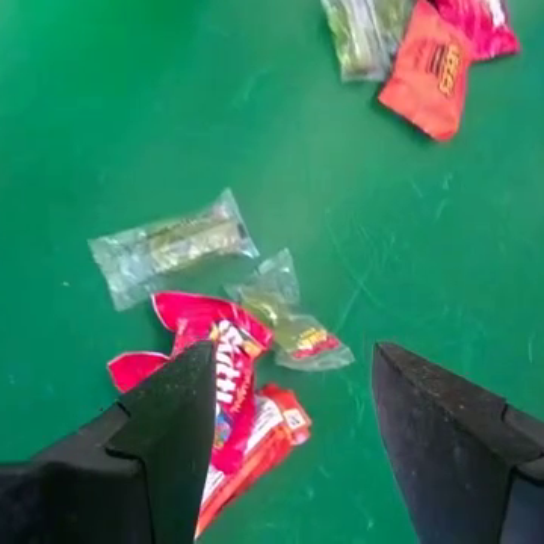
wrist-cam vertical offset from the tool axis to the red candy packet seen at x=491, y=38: 96 mm up
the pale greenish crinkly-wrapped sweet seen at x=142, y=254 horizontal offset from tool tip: 65 mm to the left
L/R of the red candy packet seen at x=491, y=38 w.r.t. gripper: right
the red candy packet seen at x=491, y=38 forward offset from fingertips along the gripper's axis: 280 mm
